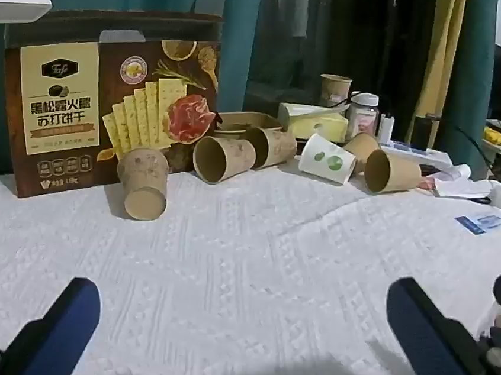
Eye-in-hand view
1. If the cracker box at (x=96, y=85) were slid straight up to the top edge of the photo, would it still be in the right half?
No
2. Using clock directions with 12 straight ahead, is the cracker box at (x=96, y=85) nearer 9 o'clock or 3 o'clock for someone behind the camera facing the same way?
9 o'clock
